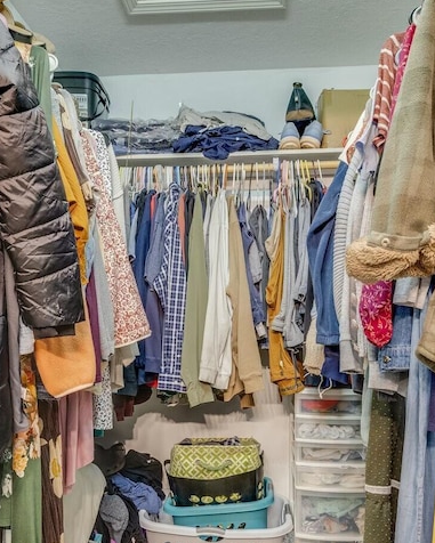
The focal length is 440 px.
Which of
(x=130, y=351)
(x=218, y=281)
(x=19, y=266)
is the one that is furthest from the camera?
(x=218, y=281)

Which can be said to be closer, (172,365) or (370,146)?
(370,146)

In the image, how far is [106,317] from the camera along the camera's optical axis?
1.19 metres

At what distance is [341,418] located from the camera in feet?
5.74

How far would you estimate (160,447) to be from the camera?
2.18 m

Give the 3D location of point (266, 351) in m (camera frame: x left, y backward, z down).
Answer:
(-0.24, -2.09, 0.40)

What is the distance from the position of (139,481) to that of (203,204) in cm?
130

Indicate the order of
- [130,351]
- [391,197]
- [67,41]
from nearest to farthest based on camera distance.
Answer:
1. [391,197]
2. [130,351]
3. [67,41]

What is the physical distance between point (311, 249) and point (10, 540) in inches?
48.9

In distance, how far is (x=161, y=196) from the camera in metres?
1.96

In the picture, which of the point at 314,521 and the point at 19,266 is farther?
the point at 314,521

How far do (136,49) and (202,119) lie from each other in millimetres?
436

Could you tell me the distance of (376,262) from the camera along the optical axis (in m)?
0.64

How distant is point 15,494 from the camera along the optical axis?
0.92m

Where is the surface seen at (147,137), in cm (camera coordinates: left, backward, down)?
(32, -214, -59)

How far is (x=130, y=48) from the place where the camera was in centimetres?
221

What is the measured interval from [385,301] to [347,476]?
3.83 feet

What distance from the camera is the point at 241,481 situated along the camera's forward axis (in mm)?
1702

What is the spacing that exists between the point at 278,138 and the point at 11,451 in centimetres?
180

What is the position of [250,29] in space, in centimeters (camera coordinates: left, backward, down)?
(-15, -207, -101)

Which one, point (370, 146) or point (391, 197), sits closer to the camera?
point (391, 197)

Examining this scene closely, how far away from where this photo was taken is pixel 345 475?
1.69 m

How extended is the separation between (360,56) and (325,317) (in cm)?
146
